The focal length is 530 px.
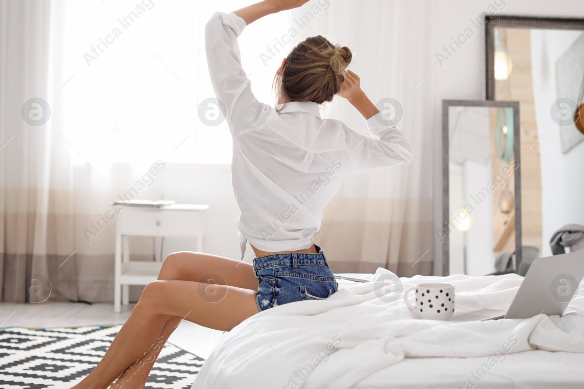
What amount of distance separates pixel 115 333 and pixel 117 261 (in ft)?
1.83

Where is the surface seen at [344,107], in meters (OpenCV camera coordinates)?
(0.32, -0.54, 3.26)

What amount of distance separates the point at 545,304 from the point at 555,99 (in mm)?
2580

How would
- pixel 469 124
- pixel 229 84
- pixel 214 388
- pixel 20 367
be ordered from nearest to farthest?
pixel 214 388, pixel 229 84, pixel 20 367, pixel 469 124

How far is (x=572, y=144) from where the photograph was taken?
3.36 metres

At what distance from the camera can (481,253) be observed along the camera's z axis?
3223 mm

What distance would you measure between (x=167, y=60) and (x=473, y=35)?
1.97 m

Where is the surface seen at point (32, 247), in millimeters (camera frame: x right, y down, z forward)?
(-1610, 330, 3311)

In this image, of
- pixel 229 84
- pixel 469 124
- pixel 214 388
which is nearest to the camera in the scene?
pixel 214 388

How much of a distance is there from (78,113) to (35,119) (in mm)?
253

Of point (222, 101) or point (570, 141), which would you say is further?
point (570, 141)

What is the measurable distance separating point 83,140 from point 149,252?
31.7 inches

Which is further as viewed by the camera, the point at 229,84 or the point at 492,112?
the point at 492,112

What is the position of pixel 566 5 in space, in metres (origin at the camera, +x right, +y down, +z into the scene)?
(1.79, -1.23, 3.44)

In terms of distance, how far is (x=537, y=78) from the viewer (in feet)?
11.0

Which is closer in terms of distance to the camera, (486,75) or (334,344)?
(334,344)

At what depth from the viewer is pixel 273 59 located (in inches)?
131

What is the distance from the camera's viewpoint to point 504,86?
336 cm

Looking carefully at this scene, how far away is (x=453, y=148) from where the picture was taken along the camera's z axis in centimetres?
328

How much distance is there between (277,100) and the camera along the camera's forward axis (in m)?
1.42

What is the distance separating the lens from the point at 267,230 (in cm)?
132

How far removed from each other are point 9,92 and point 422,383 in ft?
10.5

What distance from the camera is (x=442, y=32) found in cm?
343
